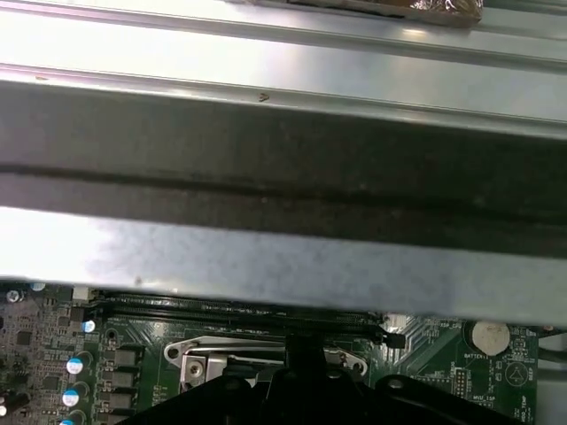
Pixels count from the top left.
Measured from the camera, the case wall seen at (283,168) is 1.3 inches away.
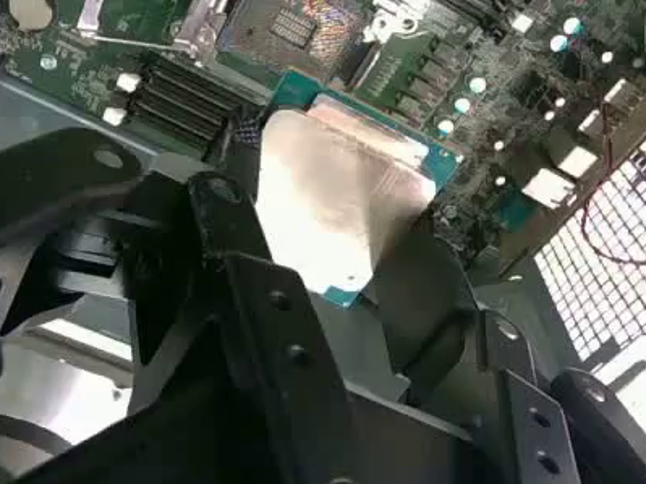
Measured from the camera, the held cpu seen at (331,193) is 5.9 inches away.
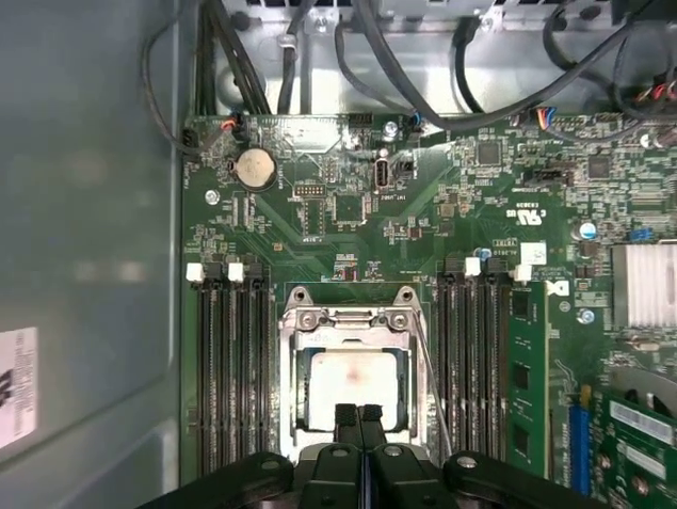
Measured from the camera, the cpu cover seen at (349,319) is 8.4 inches away.
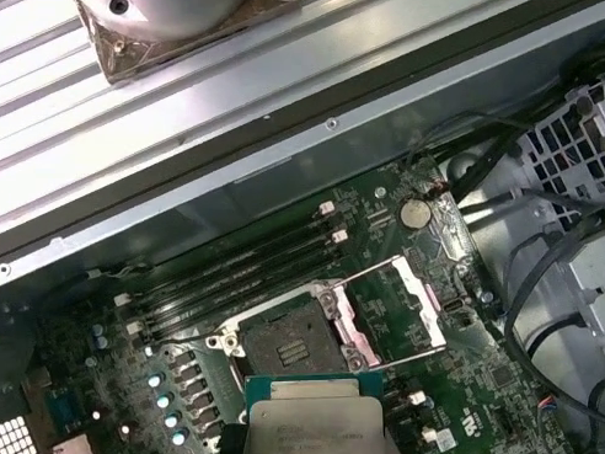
Measured from the camera, the spot at pixel (55,298) is 11.2 inches away.
